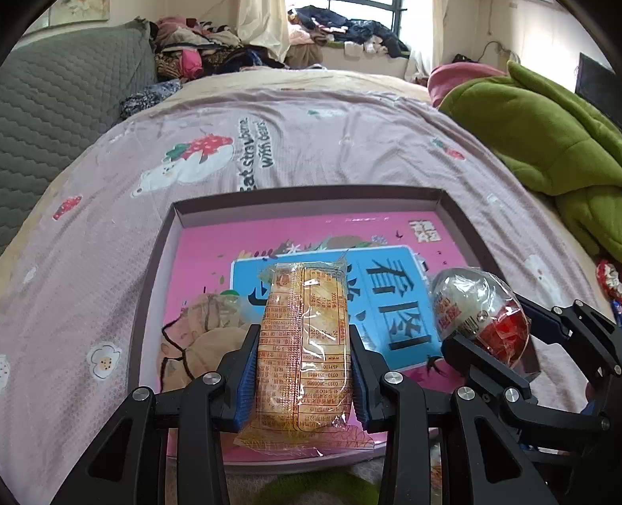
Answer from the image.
Query: Check whether the distance from the camera to the spot at pixel (480, 341) is below 20 centimetres. Reply YES or NO.
Result: YES
Query: i need the depth for the spot at pixel (377, 435)
Tell me briefly.
Result: 11.0 centimetres.
Query: Range to the spot at pixel (122, 281)? Tell me briefly.
Result: Roughly 18.0 centimetres from the viewpoint.
Query: How much farther from the viewer is the spot at pixel (155, 369) than the spot at pixel (317, 353)? Tell me briefly.
Result: 4.3 centimetres more distance.
Query: Estimate the distance between the camera and the spot at pixel (189, 263). Tell me briefly.
Result: Maybe 20.2 centimetres.
Query: Find the depth of the spot at pixel (241, 135). Answer in a sentence.
Result: It's roughly 36.9 centimetres from the lens.
Query: I'd like to know the distance between the spot at pixel (377, 435) and the spot at pixel (241, 135). Tell me briefly.
Result: Approximately 42.9 centimetres.
